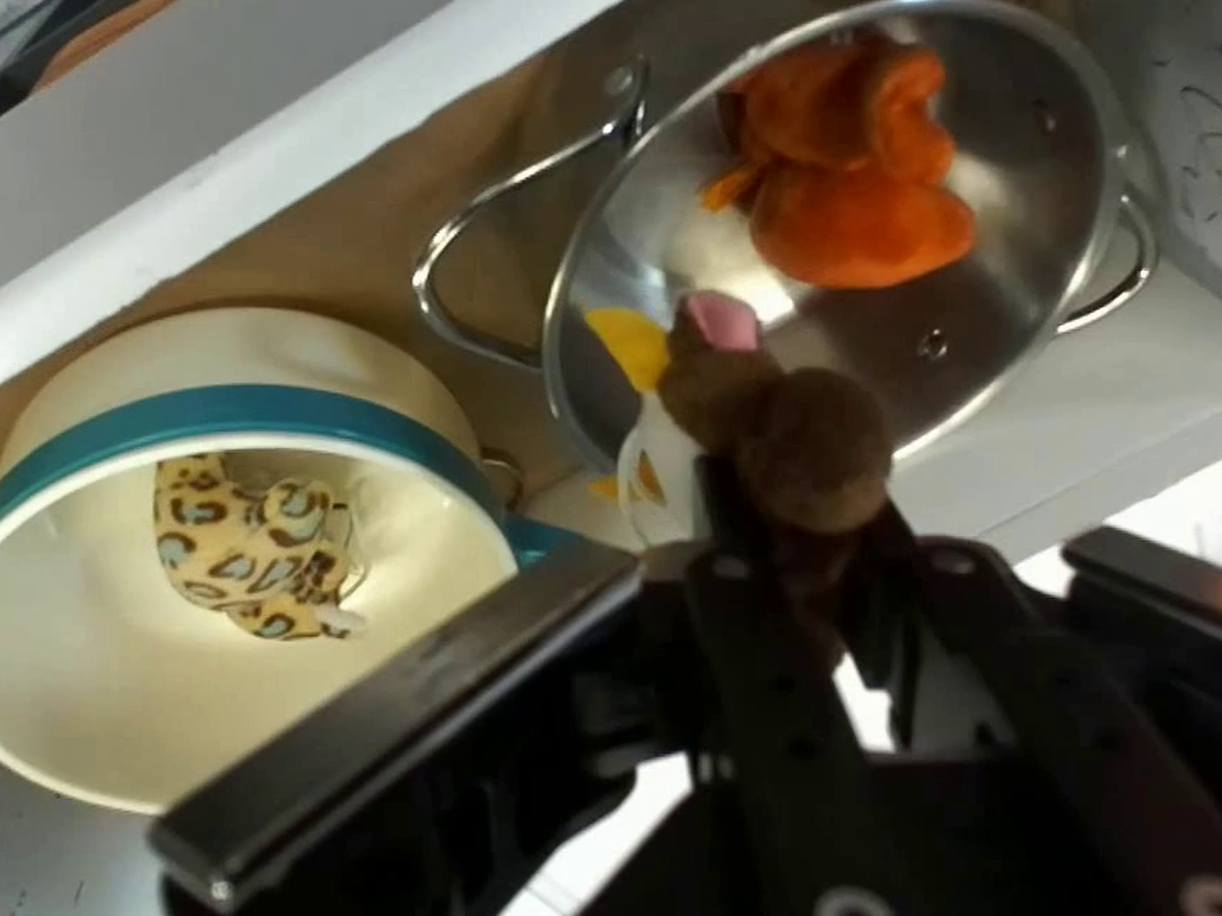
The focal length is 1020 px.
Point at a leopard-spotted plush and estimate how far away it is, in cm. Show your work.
Pixel: (250, 553)
Edge pixels: (152, 524), (362, 577)
Span in the image = √((362 − 152)² + (577 − 524)²) = 217 px
Actual span ≈ 5.3 cm
Distance = focal length × actual span / span in the image = 1020 × 5.3 / 217 = 24.9 cm
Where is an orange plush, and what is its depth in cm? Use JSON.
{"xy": [858, 226], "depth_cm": 21.5}
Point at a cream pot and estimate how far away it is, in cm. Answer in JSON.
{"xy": [87, 705], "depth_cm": 24.9}
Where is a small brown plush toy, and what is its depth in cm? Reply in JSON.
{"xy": [816, 448], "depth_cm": 14.2}
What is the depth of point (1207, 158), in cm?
20.8
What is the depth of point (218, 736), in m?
0.26
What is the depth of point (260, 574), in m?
0.25
